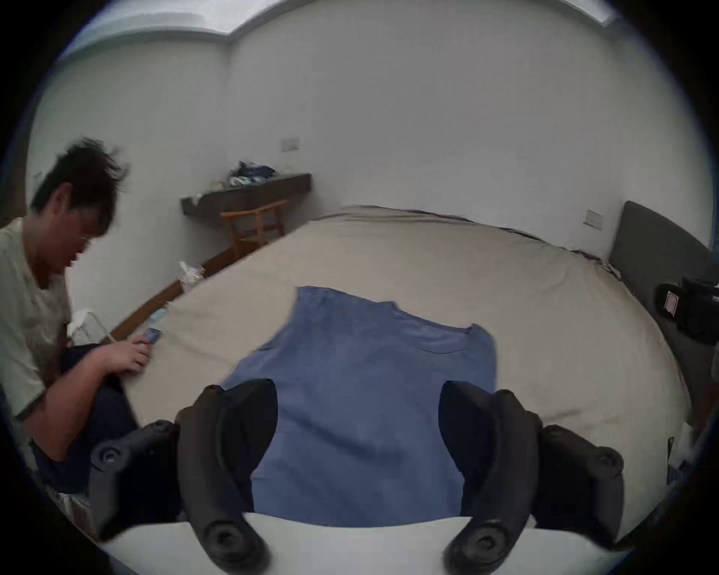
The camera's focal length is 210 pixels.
| depth reading for the shirt at (358, 389) | 12.0 in. |
| point (428, 422) camera distance | 10.1 in. |
| point (332, 340) depth value | 15.4 in. |
| deeper object, point (452, 152) vs point (276, 371) | Point (452, 152). |
